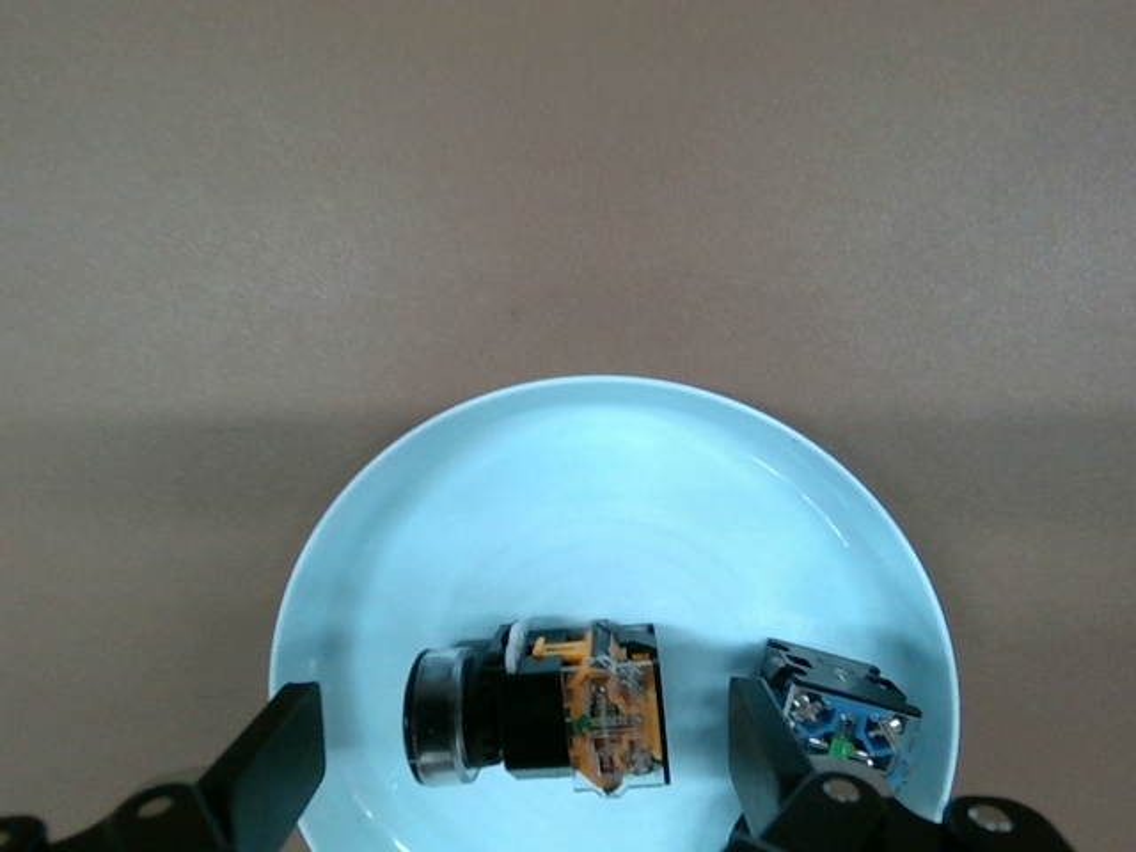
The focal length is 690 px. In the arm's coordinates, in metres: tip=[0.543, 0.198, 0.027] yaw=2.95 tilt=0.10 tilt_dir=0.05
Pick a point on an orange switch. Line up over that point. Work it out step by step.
Orange switch: pixel (551, 725)
Going straight down, the gripper lands at: (535, 679)
Error right in the image ≈ 0.004 m
Error up in the image ≈ -0.011 m
Image right, in the arm's axes = (cos(yaw), sin(yaw)) = (cos(2.95), sin(2.95)) = (-0.982, 0.190)
Image up, in the arm's axes = (-sin(yaw), cos(yaw)) = (-0.190, -0.982)
Move = error right × image right + error up × image up = 0.004 × (-0.982, 0.190) + (-0.011) × (-0.190, -0.982) = (-0.002, 0.012) m
Target = tip + move = (0.543, 0.198) + (-0.002, 0.012) = (0.541, 0.210) m
Length of the move = √((-0.002)² + 0.012²) = 0.012 m
Lined up before moving (within 0.02 m)? 0.012 < 0.02, so yes
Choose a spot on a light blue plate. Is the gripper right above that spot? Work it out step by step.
Light blue plate: pixel (604, 480)
Going straight down, the gripper lands at: (535, 679)
Error right in the image ≈ 0.016 m
Error up in the image ≈ 0.045 m
Image right, in the arm's axes = (cos(yaw), sin(yaw)) = (cos(2.95), sin(2.95)) = (-0.982, 0.190)
Image up, in the arm's axes = (-sin(yaw), cos(yaw)) = (-0.190, -0.982)
Move = error right × image right + error up × image up = 0.016 × (-0.982, 0.190) + 0.045 × (-0.190, -0.982) = (-0.024, -0.041) m
Target = tip + move = (0.543, 0.198) + (-0.024, -0.041) = (0.519, 0.157) m
Length of the move = √((-0.024)² + (-0.041)²) = 0.048 m
Lined up (within 0.02 m)? 0.048 ≥ 0.02, so no
